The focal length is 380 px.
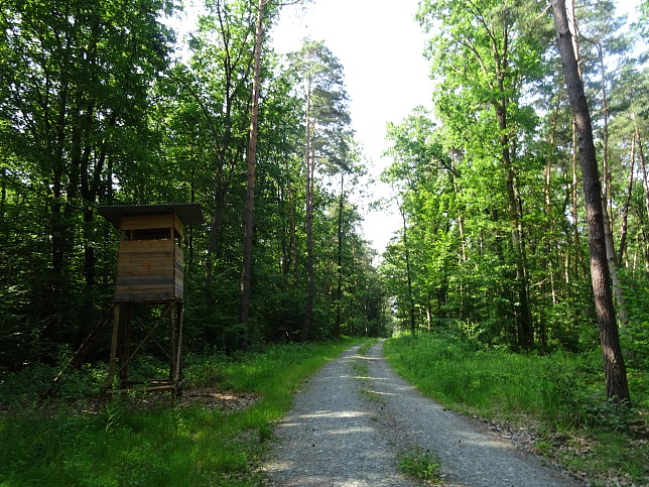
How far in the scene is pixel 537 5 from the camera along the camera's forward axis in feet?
33.2

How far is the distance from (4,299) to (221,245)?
40.1 ft

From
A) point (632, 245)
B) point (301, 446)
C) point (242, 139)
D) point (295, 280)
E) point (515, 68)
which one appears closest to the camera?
point (301, 446)

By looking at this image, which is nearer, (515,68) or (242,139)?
(515,68)

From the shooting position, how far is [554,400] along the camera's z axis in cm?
688

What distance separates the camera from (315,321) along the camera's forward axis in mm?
28344

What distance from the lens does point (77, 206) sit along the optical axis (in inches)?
519

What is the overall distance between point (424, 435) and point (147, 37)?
53.9 feet

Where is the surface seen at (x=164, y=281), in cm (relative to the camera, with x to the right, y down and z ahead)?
(-402, 96, 959)

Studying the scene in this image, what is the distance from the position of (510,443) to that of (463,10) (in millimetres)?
16358

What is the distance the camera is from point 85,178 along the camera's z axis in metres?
14.1

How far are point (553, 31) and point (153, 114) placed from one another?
15971 millimetres

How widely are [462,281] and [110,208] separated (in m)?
16.3

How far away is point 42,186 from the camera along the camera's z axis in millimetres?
13148

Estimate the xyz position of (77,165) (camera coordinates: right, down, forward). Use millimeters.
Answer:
(-8626, -2706, 13281)

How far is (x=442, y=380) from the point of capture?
1033 centimetres

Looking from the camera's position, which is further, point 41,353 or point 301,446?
point 41,353

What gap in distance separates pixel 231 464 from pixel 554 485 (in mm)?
3895

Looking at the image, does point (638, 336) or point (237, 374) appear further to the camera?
point (237, 374)

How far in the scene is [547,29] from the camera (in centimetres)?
1052

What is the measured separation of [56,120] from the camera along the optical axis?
13016 mm

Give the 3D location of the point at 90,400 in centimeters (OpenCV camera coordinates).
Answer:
(-546, 367, 888)

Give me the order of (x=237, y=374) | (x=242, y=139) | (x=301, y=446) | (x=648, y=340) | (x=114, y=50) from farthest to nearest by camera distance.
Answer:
(x=242, y=139), (x=114, y=50), (x=237, y=374), (x=648, y=340), (x=301, y=446)
